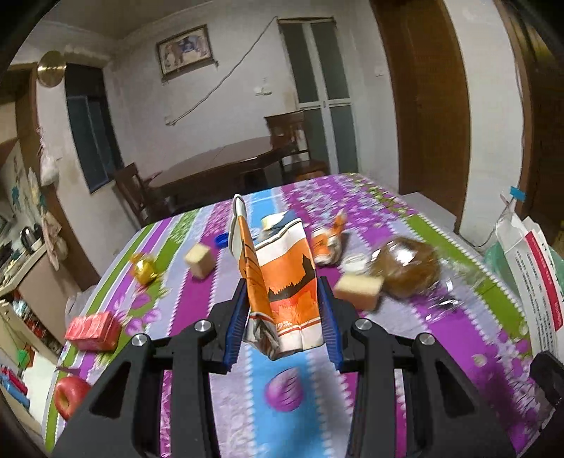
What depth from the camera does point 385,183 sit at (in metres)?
2.262

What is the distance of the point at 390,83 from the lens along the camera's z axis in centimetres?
148.7

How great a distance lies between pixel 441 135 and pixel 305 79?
4.951ft

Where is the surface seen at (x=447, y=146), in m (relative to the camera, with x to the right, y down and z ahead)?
(1.371, -0.735, 1.331)

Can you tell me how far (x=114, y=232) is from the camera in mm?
1440

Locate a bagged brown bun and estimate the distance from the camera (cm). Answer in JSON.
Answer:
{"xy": [405, 270], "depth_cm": 21.5}

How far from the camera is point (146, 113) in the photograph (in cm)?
175.5

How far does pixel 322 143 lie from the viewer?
232.8cm

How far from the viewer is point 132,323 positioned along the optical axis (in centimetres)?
26.6

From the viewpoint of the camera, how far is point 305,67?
1848 mm

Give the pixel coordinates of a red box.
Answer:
[93,331]

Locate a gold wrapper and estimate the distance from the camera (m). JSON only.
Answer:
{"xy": [145, 270], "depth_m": 0.345}

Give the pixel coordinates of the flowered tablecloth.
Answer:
[441, 338]

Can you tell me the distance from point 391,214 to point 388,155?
6.632 feet

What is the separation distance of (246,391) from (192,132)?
2.376m

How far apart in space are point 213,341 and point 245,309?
0.027 meters

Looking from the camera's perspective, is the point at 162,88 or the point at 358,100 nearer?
the point at 162,88

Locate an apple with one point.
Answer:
[69,395]

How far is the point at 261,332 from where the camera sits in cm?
9.5

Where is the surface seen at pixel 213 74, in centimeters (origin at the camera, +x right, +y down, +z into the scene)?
(-72.5, -163.3, 170.8)

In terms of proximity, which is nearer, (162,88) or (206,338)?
(206,338)

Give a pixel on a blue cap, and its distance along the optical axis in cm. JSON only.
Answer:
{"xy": [221, 240], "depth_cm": 42.6}

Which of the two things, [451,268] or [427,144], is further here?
[427,144]
